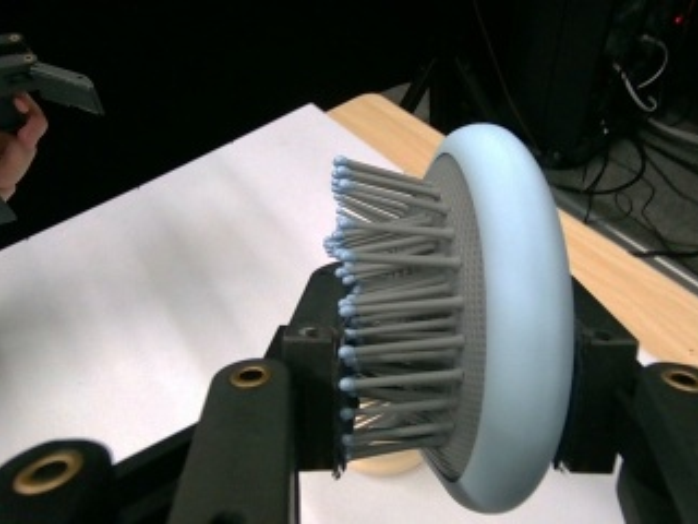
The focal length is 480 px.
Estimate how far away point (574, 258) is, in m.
0.471
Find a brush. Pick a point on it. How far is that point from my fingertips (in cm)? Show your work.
Where the fingertips would meet: at (427, 289), depth ≈ 11.2 cm
Brush: at (446, 239), depth ≈ 8.6 cm
Ahead = object depth − fingertip depth = 8.6 − 11.2 = -2.6 cm
Right of the fingertips ≈ 0.1 cm
Down from the fingertips ≈ -1.1 cm
Straight-line distance = √(ahead² + right² + down²) = √((-2.6)² + 0.1² + (-1.1)²) = 2.8 cm
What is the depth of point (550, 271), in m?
0.070
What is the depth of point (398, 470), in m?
0.323
